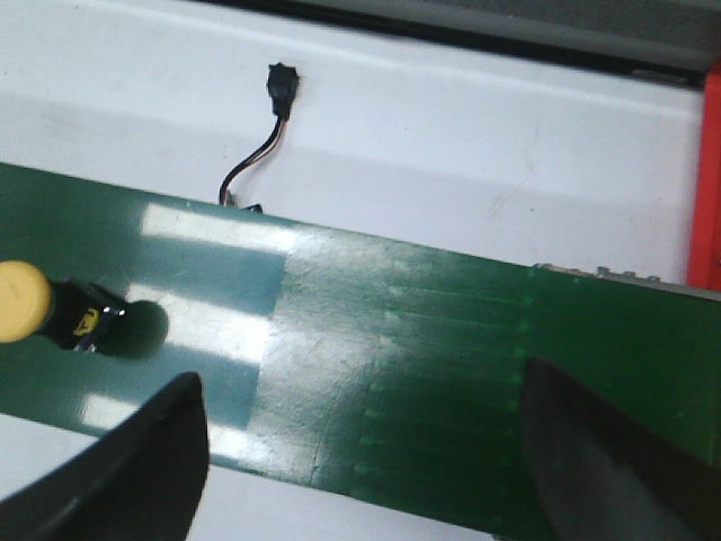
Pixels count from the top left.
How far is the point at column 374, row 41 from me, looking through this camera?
About 41.7 centimeters

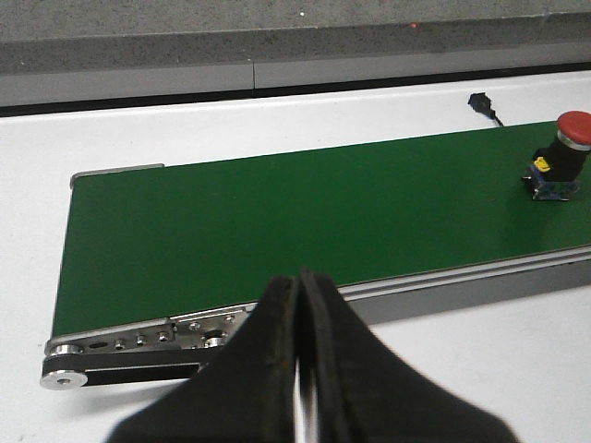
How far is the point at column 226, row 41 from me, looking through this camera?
About 52.6 centimeters

